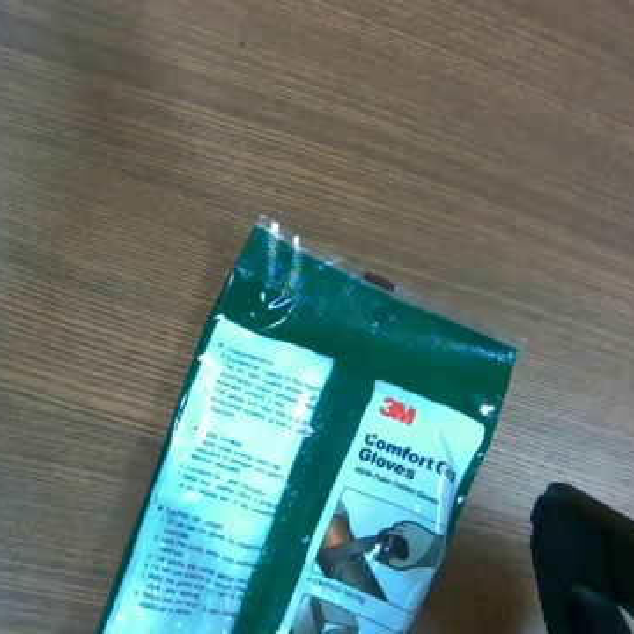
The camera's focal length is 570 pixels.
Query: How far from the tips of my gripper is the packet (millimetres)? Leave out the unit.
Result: 148
